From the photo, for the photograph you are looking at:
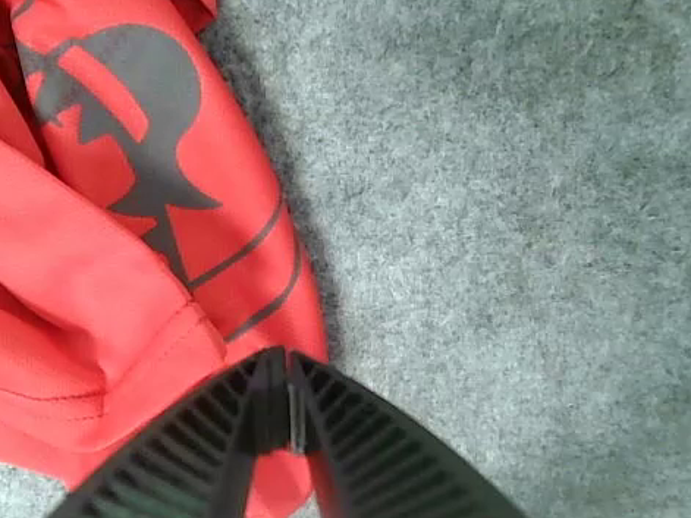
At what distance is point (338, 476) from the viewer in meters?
0.092

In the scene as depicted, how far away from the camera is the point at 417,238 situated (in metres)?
0.229

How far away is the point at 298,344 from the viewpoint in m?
0.216

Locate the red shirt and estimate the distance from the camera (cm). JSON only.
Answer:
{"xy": [52, 267], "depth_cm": 18.8}

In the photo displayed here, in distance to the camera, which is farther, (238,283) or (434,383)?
(434,383)

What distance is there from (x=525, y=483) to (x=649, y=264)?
9.2 centimetres

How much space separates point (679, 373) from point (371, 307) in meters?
0.113

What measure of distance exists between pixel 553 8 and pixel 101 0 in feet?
0.444

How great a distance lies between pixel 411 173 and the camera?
0.224 metres

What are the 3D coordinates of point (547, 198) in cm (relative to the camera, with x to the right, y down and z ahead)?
(6.8, -2.0, 22.6)

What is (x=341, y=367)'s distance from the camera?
242 mm

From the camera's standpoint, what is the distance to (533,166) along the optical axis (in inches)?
8.77

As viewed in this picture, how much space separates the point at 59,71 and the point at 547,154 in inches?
6.03

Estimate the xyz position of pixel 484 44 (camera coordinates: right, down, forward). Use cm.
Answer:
(4.5, -6.9, 21.3)

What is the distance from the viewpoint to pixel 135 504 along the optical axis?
8.4cm

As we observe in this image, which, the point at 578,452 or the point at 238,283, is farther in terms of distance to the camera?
the point at 578,452

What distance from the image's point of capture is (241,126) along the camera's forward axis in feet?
0.651
